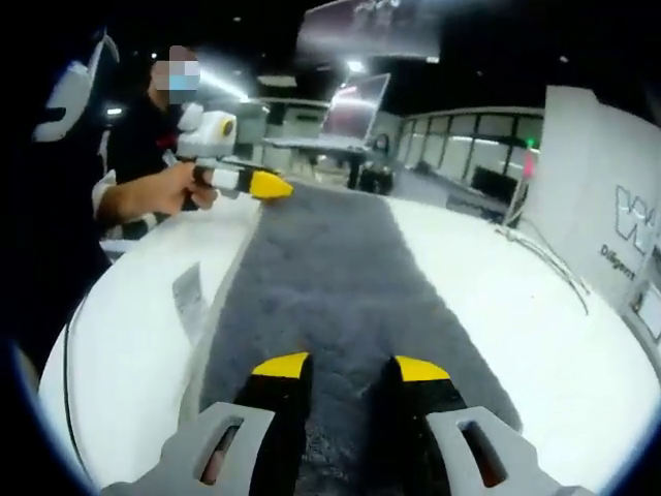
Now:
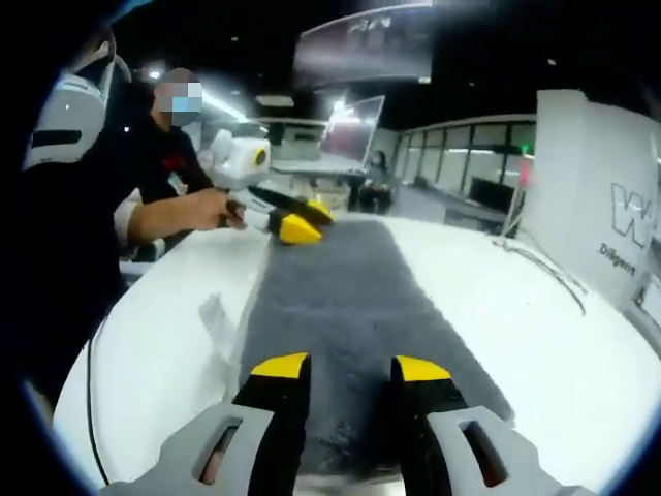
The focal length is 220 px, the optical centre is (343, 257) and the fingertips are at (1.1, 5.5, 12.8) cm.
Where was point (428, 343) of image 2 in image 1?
[428, 335]
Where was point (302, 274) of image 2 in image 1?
[289, 253]
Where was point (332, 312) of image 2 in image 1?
[322, 297]
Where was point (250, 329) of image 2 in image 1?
[227, 312]
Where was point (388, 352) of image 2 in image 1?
[386, 345]
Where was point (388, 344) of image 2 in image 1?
[386, 335]
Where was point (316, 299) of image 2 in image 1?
[305, 281]
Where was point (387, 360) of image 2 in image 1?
[385, 357]
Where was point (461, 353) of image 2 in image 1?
[465, 349]
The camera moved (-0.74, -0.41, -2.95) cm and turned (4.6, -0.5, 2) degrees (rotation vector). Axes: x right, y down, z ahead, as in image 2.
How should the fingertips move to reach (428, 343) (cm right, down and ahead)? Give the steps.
In image 1: (428, 335)
Lens distortion: too large to triangulate
Estimated depth ≈ 15.4 cm
Right of the camera ≈ 6.6 cm
Down from the camera ≈ 6.7 cm
From the fingertips = (right, down, depth) − fingertips = (6.6, 6.7, 15.4) − (1.1, 5.5, 12.8) = (5.5, 1.2, 2.6) cm
Between the fingers? no
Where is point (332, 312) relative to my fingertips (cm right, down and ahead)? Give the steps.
In image 1: (322, 297)
Lens distortion: small
Corrected for the turn = (322, 297) rotated by (-4.6, 0.5, -2) degrees = (325, 316)
Shift in x = 325 − 332 = -7 px, too small to triangulate
Estimated depth ≈ 17.5 cm
Right of the camera = (x − centre x) × depth / focal length = (332 − 343) × 17.5 / 220 = -0.9 cm
Down from the camera = (y − centre y) × depth / focal length = (312 − 257) × 17.5 / 220 = 4.4 cm
From the fingertips = (right, down, depth) − fingertips = (-0.9, 4.4, 17.5) − (1.1, 5.5, 12.8) = (-2.0, -1.1, 4.7) cm
Between the fingers? no
